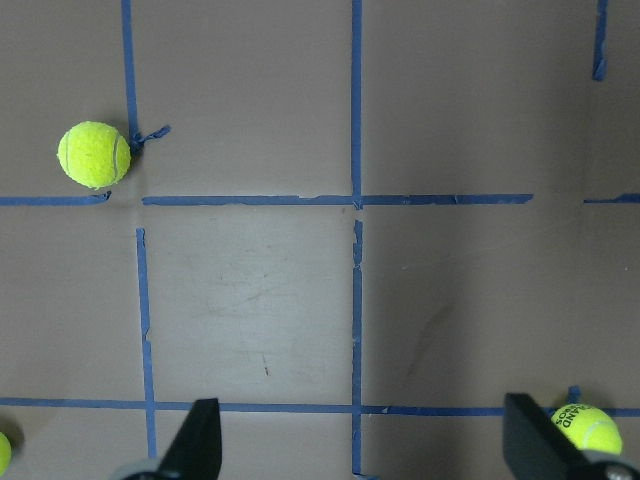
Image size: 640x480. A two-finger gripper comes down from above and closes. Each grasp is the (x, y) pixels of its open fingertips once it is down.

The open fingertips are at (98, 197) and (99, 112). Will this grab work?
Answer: Yes

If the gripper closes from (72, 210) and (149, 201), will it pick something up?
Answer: No

